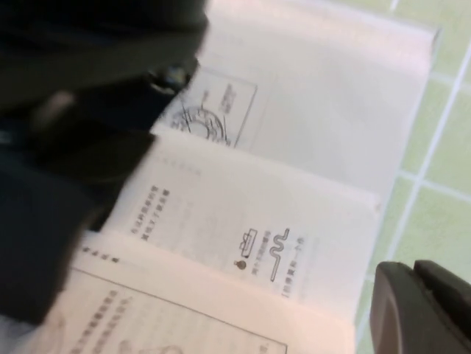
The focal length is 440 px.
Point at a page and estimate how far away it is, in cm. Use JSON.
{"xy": [290, 231], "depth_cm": 21.8}
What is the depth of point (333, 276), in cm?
21.4
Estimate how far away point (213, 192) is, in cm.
22.0
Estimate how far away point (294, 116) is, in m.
0.233
